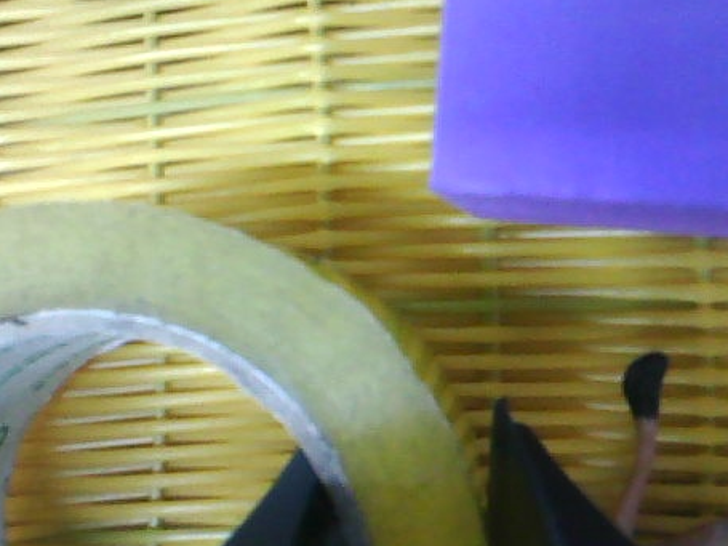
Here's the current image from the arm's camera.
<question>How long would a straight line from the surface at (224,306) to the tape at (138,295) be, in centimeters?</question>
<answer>1.1 cm</answer>
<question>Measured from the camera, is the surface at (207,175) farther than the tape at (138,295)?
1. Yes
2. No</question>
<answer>1. Yes</answer>
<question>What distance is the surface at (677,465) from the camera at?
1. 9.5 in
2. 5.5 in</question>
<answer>2. 5.5 in</answer>
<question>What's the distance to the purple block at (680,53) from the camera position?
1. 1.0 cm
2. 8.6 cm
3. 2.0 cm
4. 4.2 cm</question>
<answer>2. 8.6 cm</answer>
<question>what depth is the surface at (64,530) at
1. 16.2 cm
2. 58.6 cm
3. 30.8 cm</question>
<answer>1. 16.2 cm</answer>
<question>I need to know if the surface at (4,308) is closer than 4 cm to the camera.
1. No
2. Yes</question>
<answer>1. No</answer>
